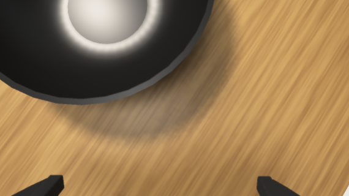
Q: Based on the wrist camera image, which vertical direction must the end effector shift to point directly at the bowl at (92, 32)?
(a) down
(b) up
Answer: b
Where does the bowl sit, left or right, with respect to the gripper?
(a) left
(b) right
Answer: a
